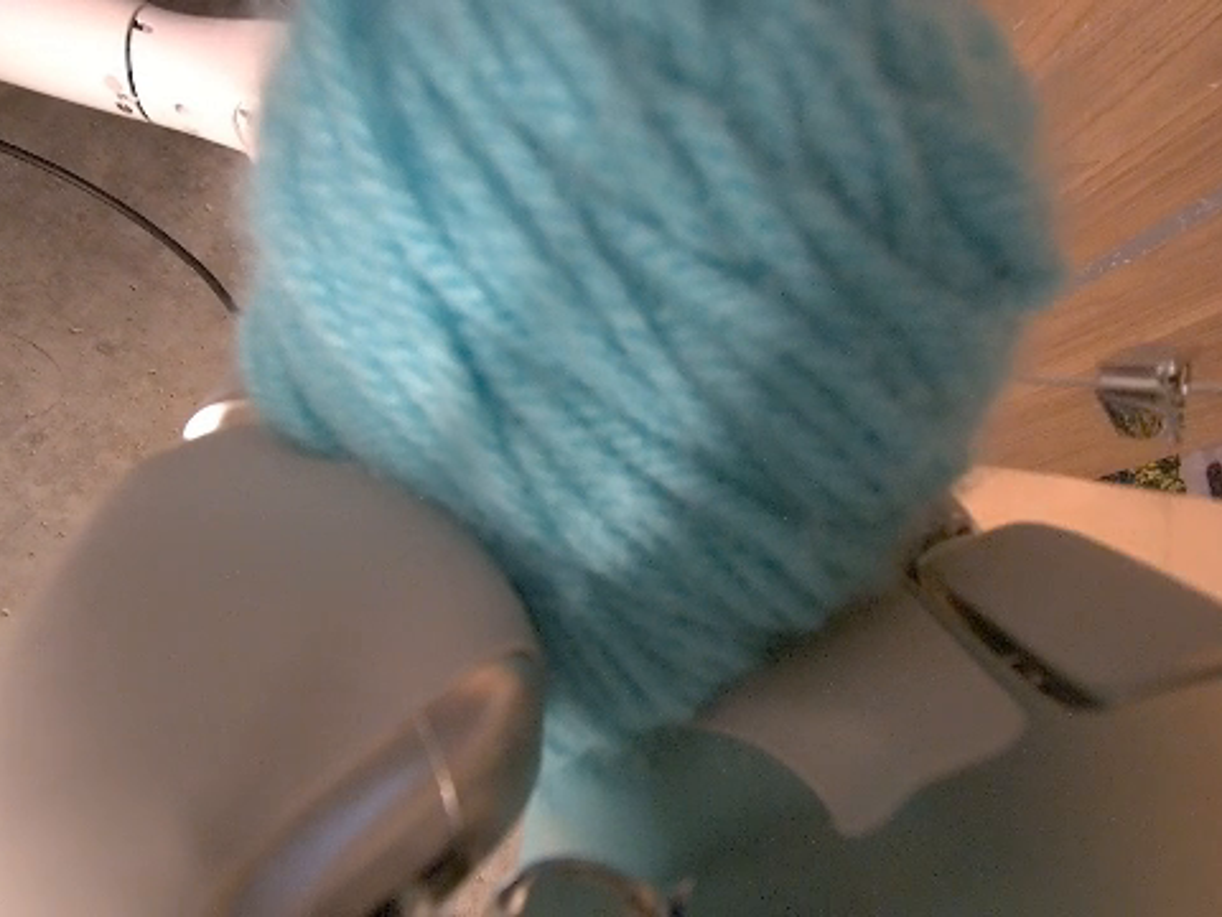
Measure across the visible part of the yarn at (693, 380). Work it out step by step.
True size ≈ 8.7 cm
Edges: (248, 380), (996, 380)
Size in the image = 996 - 248 = 748 px
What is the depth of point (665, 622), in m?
0.06
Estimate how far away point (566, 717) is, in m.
0.07
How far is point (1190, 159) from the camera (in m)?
0.36
